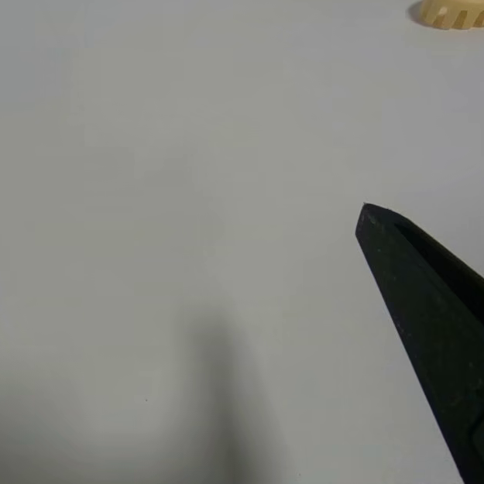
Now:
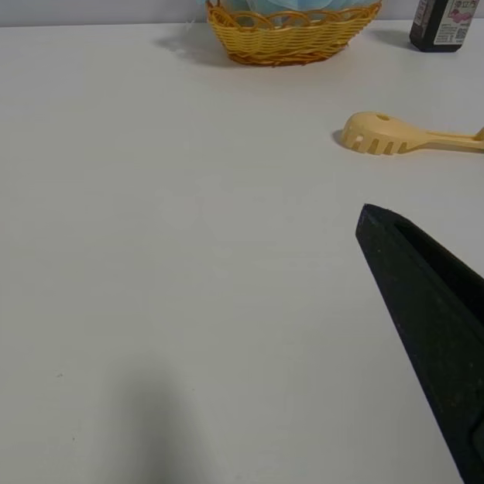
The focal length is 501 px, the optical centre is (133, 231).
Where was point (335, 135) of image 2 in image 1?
[413, 9]
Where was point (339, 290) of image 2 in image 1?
[418, 207]
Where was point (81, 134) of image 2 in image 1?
[120, 49]
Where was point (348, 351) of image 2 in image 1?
hidden
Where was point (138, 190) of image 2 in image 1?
[186, 110]
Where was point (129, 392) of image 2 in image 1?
[192, 338]
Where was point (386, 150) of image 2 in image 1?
[477, 22]
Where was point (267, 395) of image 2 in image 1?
[337, 333]
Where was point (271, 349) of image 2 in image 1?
[341, 281]
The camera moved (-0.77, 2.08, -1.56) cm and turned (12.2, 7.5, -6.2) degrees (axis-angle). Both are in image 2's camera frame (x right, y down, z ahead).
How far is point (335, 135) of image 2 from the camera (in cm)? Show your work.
Match in image 1: (413, 9)
Lens distortion: small
Without the rotation = (413, 9) rotated by (-12.2, -7.5, 6.2) degrees = (333, 160)
Disparity in y = 160 − 135 = 25 px
Pixels from centre = 160 − 231 = -71 px
Depth = (focal length × move down − pixels from centre × move ahead) ÷ disparity = (501 × 2.08 − (-71) × (-1.56)) ÷ 25 = (1042.08 − 110.76) ÷ 25 = 931.32 ÷ 25 = 37.3 cm
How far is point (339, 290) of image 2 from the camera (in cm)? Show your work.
Match in image 1: (418, 207)
Lens distortion: small
Without the rotation = (418, 207) rotated by (-12.2, -7.5, 6.2) degrees = (336, 339)
Disparity in y = 339 − 290 = 49 px
Pixels from centre = 339 − 231 = 108 px
Depth = (focal length × move down − pixels from centre × move ahead) ÷ disparity = (501 × 2.08 − 108 × (-1.56)) ÷ 49 = (1042.08 − (-168.48)) ÷ 49 = 1210.56 ÷ 49 = 24.7 cm
